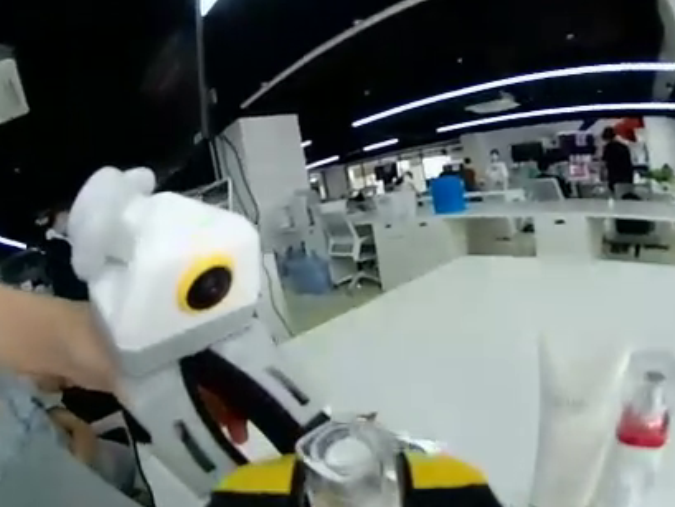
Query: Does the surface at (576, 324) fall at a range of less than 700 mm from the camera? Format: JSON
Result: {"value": true}
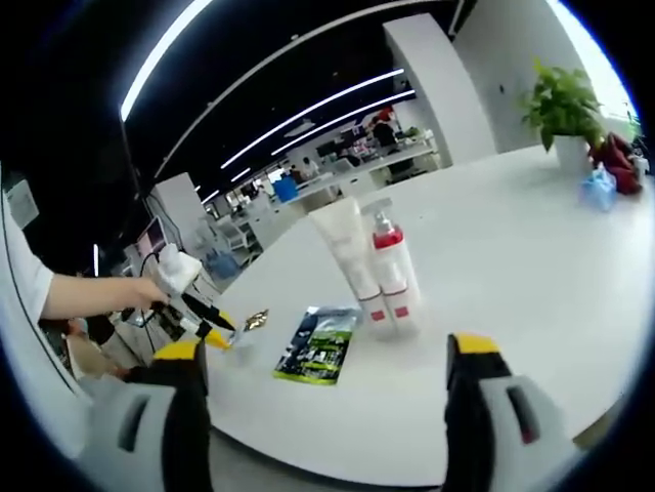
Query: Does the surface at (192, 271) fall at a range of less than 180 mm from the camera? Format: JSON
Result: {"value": false}
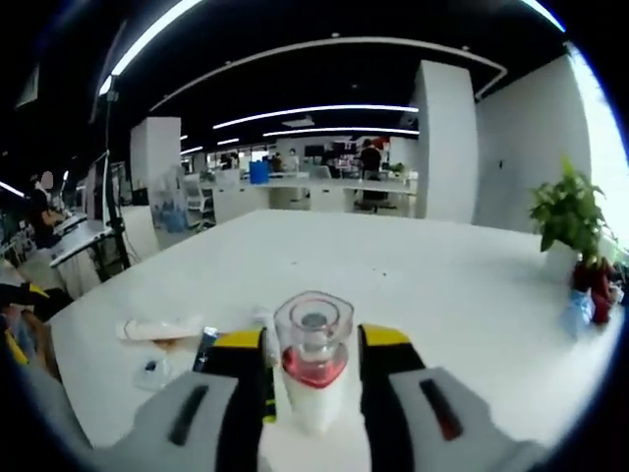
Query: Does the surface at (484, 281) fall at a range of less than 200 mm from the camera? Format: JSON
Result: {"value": false}
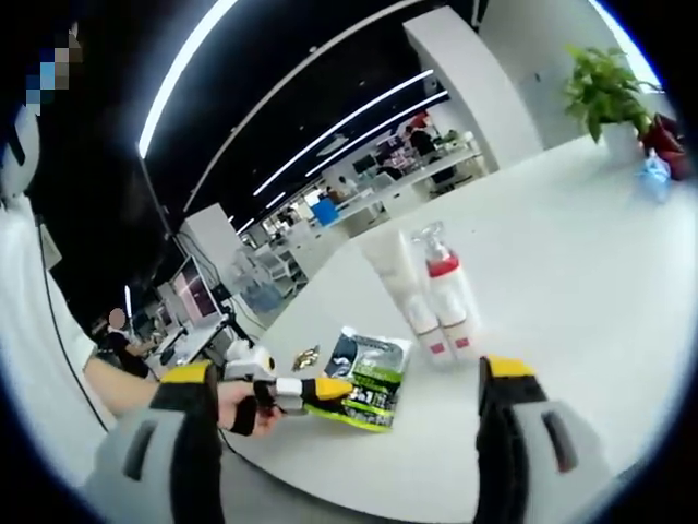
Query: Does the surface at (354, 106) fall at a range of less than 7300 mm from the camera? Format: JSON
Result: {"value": true}
